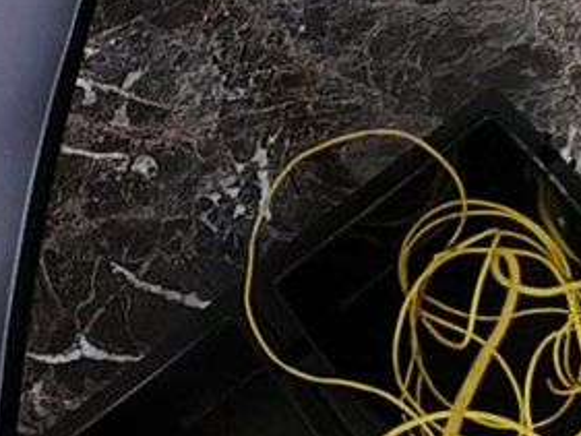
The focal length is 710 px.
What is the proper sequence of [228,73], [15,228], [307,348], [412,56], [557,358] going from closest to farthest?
1. [307,348]
2. [557,358]
3. [412,56]
4. [228,73]
5. [15,228]

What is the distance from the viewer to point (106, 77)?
409mm

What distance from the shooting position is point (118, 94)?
1.322ft

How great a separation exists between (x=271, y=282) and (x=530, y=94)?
0.546 feet

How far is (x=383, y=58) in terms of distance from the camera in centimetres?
36.0

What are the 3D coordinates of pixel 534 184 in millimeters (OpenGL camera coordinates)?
(93, 12, -260)

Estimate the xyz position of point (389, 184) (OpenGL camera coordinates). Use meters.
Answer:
(0.036, 0.012, -0.257)

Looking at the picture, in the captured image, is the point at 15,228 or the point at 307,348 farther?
the point at 15,228

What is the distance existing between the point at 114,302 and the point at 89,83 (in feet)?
0.439

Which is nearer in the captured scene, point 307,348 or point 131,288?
point 307,348

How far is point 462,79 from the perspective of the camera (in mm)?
343

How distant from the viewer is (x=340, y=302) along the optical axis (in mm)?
316

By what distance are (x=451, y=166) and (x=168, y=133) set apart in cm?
17.8

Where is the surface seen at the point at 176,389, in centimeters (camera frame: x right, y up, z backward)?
(-4.9, -7.2, -29.2)

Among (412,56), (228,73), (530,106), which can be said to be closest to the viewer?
(530,106)

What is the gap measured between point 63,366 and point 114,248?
2.74 inches

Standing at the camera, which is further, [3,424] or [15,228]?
[15,228]

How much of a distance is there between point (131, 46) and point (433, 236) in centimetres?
21.8

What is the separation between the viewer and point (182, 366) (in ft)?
0.900

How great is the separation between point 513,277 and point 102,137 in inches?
9.54

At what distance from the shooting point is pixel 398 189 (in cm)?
25.8

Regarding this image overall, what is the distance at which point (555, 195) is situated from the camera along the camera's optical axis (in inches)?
9.68

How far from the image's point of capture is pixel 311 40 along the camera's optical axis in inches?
14.77
